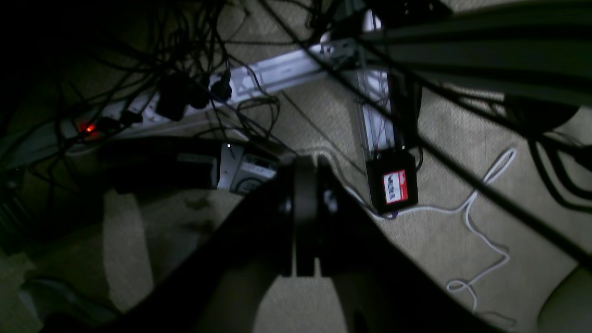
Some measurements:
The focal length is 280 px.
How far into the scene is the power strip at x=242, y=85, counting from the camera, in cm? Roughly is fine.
53 cm
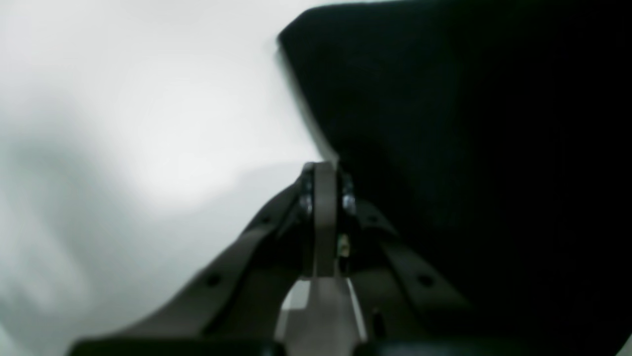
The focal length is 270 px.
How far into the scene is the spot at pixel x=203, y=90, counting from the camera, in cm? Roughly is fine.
12 cm
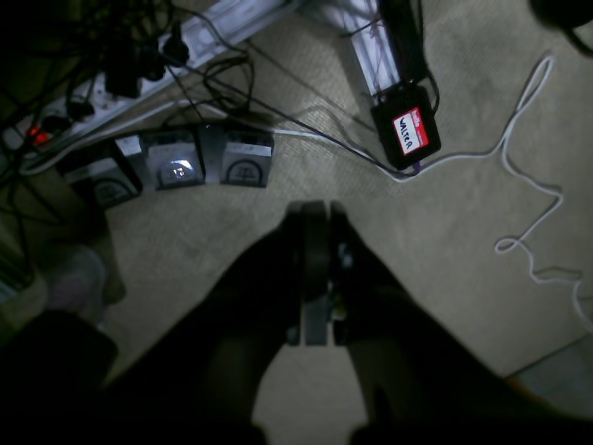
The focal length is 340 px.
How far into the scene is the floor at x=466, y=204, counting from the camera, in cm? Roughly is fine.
84 cm
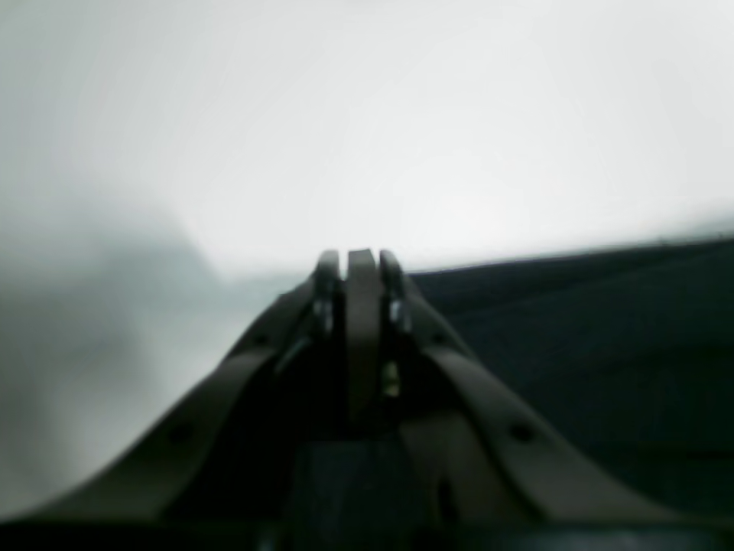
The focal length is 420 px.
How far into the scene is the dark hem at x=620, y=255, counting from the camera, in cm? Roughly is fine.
22 cm
